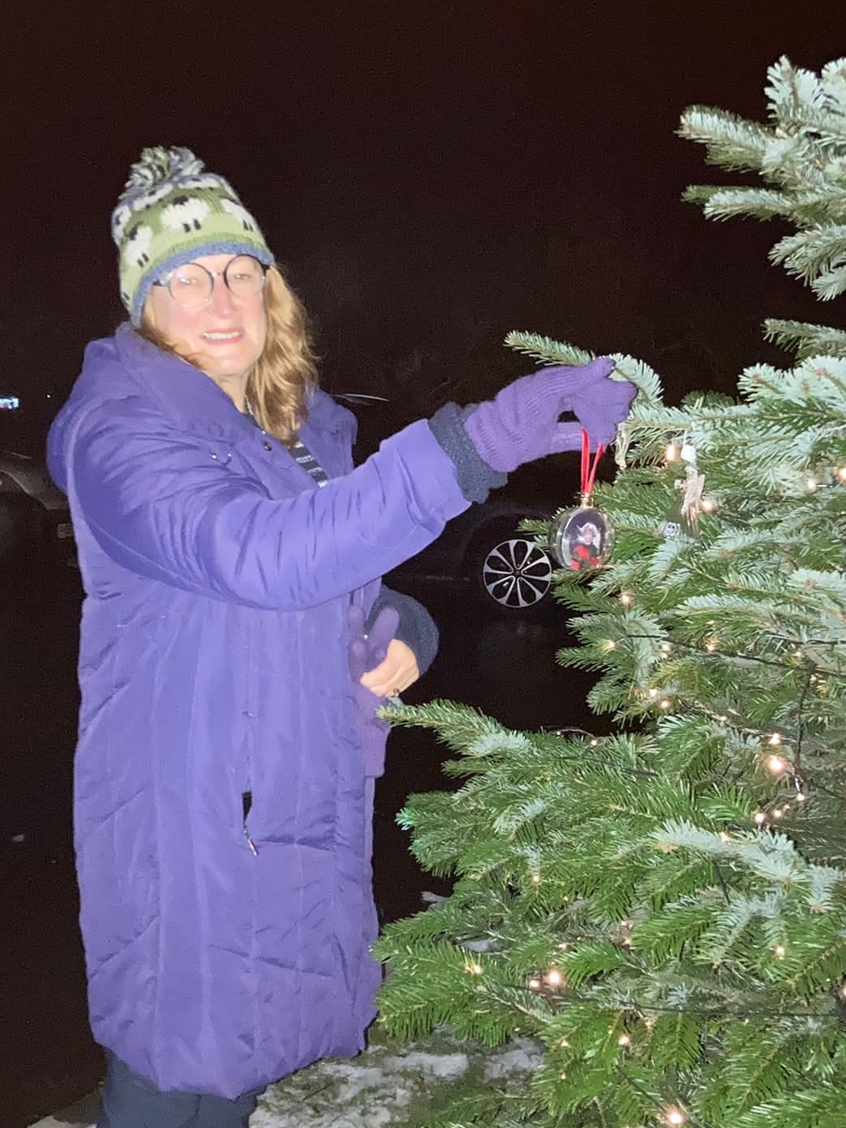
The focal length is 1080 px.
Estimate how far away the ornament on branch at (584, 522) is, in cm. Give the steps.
Opposite edges: (601, 446), (564, 570)
Actual span ≈ 23.3 cm
Span in the image = √((601 − 564)² + (570 − 446)²) = 129 px
Depth = focal length × actual span / span in the image = 1080 × 23.3 / 129 = 195.1 cm
